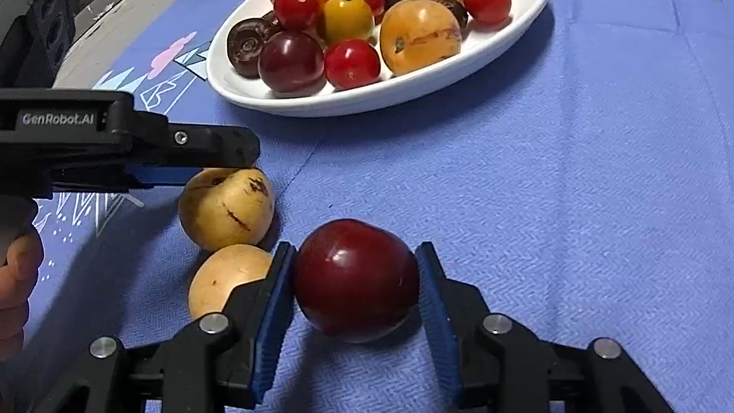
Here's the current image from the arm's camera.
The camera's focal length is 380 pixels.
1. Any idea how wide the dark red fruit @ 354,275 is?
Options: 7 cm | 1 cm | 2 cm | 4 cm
4 cm
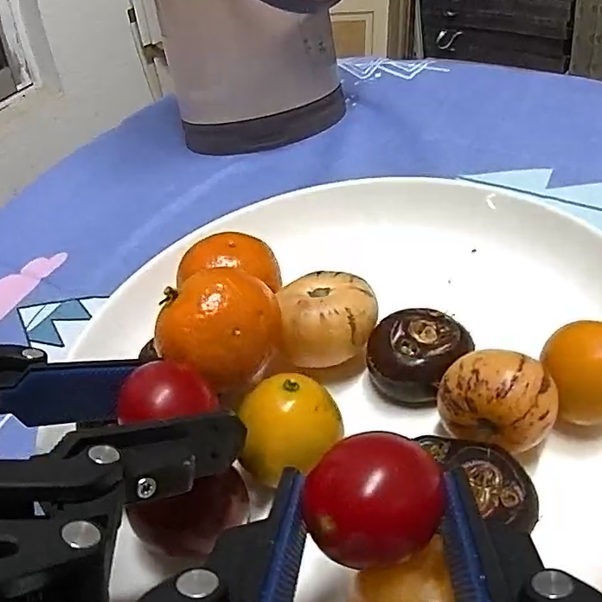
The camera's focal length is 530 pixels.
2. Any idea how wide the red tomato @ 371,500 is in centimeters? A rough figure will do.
3 cm.
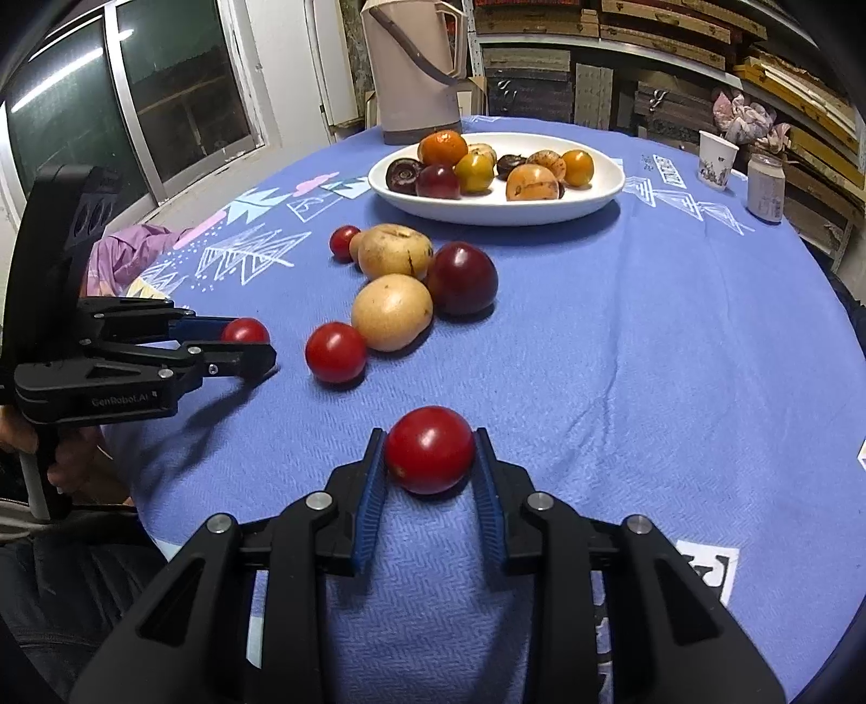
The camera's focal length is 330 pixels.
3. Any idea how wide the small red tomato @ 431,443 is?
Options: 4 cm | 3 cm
3 cm
